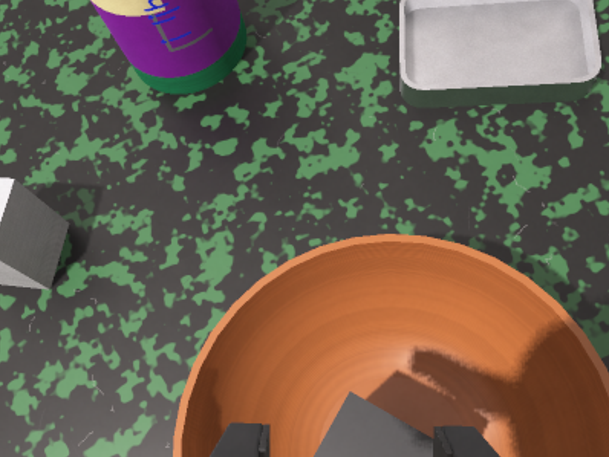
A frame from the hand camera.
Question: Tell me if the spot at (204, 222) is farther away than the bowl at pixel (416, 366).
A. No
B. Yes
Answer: B.

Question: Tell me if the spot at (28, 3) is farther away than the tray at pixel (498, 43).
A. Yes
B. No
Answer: A.

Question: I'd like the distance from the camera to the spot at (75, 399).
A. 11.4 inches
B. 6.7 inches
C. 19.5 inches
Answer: A.

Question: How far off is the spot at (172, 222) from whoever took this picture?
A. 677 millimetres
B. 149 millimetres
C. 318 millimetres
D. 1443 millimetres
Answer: C.

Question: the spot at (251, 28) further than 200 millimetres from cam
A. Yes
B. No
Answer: A.

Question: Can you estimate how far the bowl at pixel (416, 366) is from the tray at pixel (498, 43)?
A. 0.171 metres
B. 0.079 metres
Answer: A.

